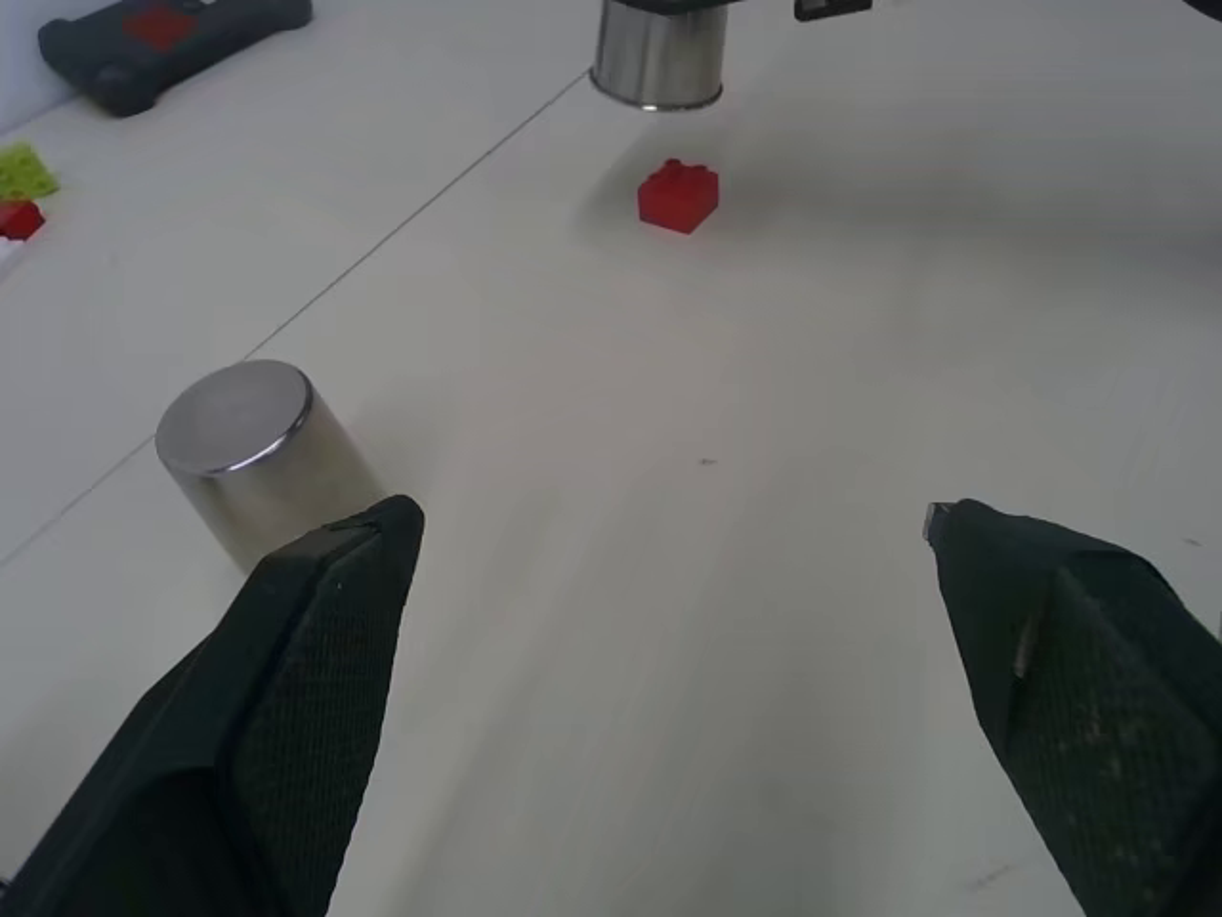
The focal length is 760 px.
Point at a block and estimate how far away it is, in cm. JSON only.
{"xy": [680, 197], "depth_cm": 35.8}
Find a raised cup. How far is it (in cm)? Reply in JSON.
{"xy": [661, 56], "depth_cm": 30.2}
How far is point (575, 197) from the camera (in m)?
0.396
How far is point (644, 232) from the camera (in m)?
0.371
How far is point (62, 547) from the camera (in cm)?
28.4
